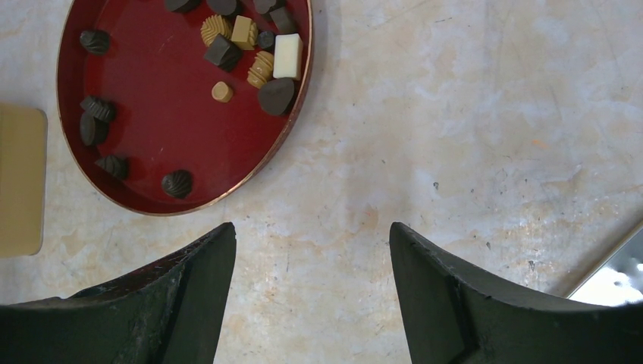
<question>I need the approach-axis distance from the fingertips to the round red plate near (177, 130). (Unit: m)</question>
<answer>0.174 m</answer>
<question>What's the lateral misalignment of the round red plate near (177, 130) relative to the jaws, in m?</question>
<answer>left: 0.141 m</answer>
